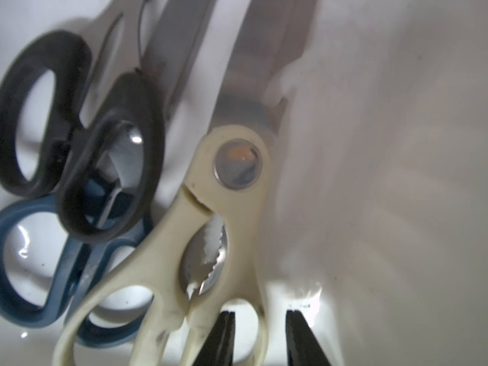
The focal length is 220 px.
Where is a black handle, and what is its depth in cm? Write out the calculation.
Position in the image: (59, 51)
Opposite edges: (9, 192), (63, 30)
Size in pixels = sqrt((63 - 9)^2 + (192 - 30)^2) = 171 px
Real size ≈ 5.0 cm
Depth = focal length * real size / size in pixels = 220 * 5.0 / 171 = 6.4 cm
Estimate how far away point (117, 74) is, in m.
0.072
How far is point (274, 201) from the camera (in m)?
0.089
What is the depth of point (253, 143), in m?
0.069
